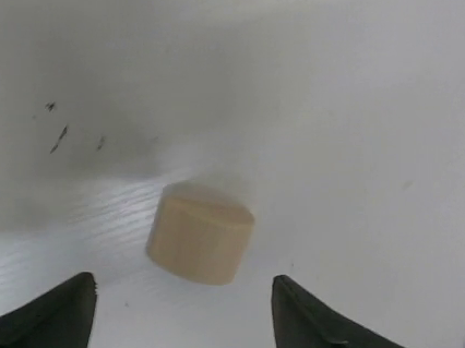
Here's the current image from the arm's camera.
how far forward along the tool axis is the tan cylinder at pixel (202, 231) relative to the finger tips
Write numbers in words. four centimetres
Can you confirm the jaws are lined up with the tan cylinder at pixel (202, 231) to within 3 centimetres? yep
